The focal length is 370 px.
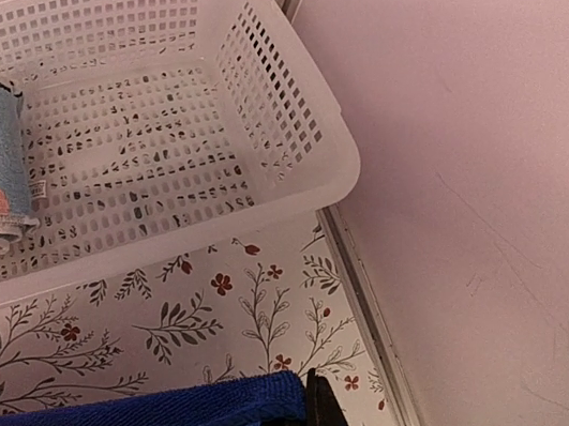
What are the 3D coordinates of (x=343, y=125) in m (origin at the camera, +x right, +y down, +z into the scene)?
(0.041, -0.061, 0.247)

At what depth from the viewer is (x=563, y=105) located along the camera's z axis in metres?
0.156

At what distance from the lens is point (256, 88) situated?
31.2 centimetres

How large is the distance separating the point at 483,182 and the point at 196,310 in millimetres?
230

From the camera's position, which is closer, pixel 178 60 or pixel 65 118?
pixel 65 118

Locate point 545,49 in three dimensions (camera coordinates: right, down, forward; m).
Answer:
(0.148, -0.093, 0.156)

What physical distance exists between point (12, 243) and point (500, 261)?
0.369 metres

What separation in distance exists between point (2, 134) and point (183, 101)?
0.579 feet

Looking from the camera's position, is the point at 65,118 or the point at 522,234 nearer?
the point at 522,234

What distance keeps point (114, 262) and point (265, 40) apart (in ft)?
0.725

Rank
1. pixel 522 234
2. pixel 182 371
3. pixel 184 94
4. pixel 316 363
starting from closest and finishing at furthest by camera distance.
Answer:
pixel 522 234, pixel 182 371, pixel 316 363, pixel 184 94

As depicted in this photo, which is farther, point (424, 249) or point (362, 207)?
point (362, 207)

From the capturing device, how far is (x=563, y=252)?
0.173 meters

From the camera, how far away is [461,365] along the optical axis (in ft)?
0.867

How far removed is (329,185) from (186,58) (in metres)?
0.237

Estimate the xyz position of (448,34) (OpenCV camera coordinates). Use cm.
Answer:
(11.5, -12.5, 21.8)

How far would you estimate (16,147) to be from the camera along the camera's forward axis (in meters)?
0.222

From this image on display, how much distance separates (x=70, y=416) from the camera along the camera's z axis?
9.0 centimetres

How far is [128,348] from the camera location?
0.798 ft

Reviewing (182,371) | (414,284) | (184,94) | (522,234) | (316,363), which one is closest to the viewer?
(522,234)

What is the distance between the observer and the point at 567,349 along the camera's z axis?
172 mm

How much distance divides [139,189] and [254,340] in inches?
6.12

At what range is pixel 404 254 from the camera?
1.022ft
